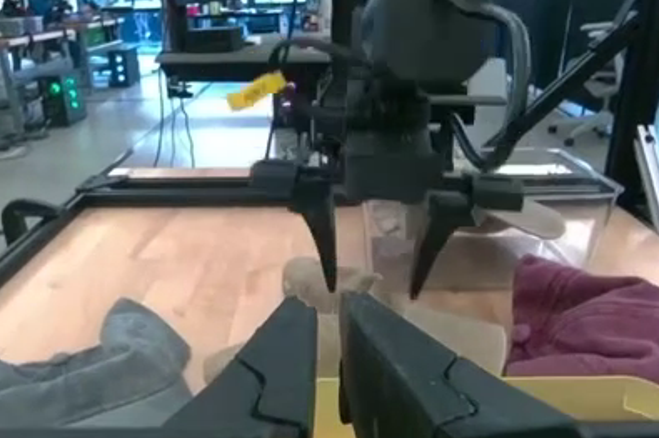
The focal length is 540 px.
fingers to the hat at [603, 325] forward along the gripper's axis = 22.5cm
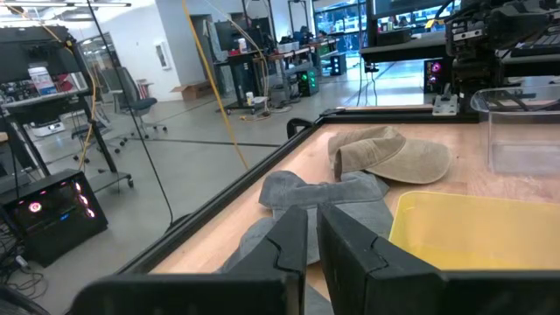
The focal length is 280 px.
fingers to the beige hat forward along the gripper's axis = 34.6cm
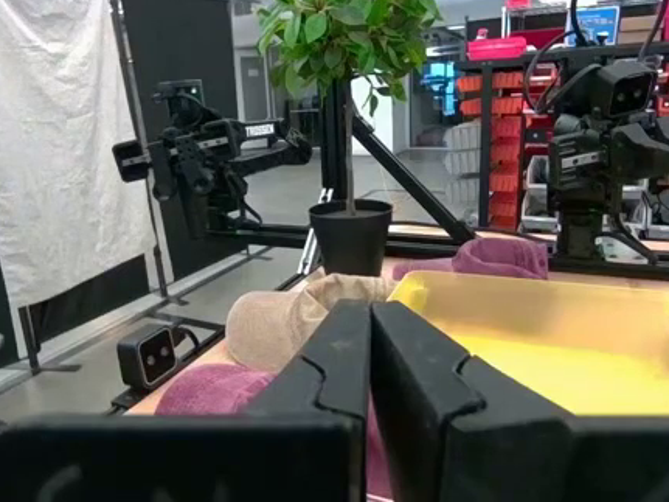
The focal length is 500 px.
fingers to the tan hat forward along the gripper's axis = 34.3cm
